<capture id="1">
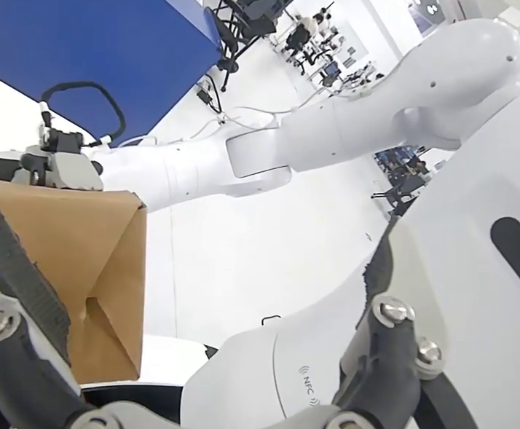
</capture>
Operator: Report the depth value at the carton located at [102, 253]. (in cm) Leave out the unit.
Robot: 13.3
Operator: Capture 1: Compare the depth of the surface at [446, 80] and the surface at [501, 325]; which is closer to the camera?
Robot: surface at [501, 325]
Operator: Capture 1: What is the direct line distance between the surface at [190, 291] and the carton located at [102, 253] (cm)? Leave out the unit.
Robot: 155.0
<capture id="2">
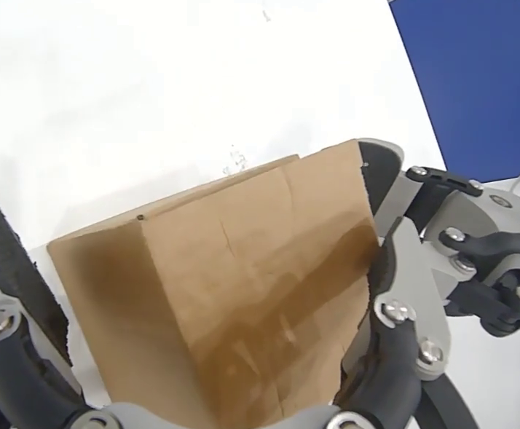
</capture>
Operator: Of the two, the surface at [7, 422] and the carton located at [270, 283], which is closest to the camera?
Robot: surface at [7, 422]
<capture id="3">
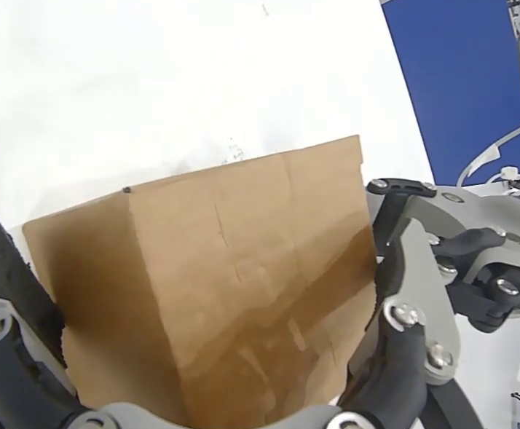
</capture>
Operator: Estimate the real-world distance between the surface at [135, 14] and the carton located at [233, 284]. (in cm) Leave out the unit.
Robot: 16.5
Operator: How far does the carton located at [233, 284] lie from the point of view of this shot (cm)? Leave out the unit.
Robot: 9.1
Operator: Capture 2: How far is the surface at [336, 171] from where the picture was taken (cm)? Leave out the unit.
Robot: 12.7
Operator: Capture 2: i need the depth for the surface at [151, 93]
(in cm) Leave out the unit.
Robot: 18.8
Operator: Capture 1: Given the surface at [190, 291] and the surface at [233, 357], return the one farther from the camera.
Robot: surface at [190, 291]
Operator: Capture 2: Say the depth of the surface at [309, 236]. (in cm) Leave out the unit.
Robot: 11.8
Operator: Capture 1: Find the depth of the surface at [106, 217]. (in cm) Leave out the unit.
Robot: 13.2
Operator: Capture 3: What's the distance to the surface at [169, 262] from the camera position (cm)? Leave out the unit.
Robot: 8.1
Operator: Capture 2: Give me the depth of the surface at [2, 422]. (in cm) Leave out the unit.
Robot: 7.1
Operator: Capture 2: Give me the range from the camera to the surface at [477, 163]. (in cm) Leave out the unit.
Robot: 111.1
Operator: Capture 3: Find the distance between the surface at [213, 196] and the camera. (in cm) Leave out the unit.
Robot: 8.8
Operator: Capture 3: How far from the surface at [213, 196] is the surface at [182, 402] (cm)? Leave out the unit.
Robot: 5.1
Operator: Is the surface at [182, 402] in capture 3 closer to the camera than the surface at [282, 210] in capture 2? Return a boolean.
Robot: True
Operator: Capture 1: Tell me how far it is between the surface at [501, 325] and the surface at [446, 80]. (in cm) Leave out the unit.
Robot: 25.3
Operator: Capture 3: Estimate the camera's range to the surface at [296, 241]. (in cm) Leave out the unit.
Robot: 10.8
